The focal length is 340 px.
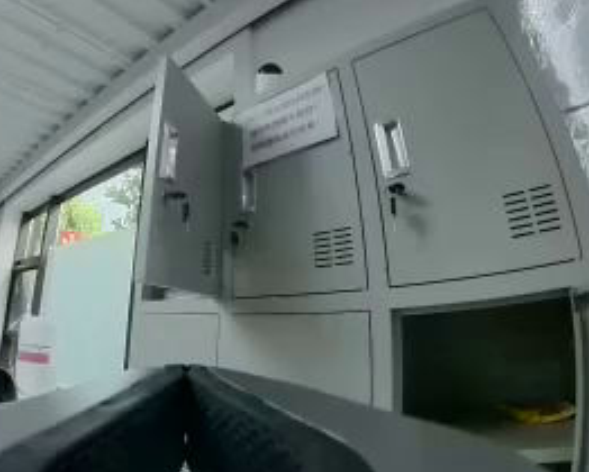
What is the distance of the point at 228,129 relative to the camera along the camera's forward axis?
751mm

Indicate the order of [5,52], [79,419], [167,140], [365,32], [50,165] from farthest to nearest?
[50,165] > [5,52] > [365,32] > [167,140] > [79,419]

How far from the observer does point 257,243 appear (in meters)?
0.646

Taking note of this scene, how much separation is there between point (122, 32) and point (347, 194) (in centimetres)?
175.3

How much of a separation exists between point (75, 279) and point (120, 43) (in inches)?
74.73

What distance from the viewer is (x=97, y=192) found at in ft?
8.376

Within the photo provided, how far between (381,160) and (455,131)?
0.123 m

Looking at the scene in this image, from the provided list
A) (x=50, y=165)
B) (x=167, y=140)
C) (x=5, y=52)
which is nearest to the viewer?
(x=167, y=140)

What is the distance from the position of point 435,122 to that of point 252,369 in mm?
509

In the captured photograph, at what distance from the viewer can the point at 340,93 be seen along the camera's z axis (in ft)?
2.036

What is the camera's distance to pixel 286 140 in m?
0.658

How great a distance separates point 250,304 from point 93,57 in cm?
194.6

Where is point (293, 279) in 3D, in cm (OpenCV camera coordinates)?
(-0.1, 7.6, 59.4)

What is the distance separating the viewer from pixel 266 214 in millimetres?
651

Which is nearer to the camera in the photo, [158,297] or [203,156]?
[203,156]

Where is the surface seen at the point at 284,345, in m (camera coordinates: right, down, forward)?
(-0.013, 0.184, 0.574)

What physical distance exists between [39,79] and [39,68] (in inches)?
4.81

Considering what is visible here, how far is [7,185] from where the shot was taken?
9.239ft

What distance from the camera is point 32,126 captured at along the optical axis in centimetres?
215.0

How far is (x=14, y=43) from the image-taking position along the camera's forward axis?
1.351 metres

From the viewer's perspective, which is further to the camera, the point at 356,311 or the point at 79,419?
the point at 356,311

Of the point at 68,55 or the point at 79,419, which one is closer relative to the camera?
the point at 79,419

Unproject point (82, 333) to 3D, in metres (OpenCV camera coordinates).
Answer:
(-1.551, 0.789, 2.186)
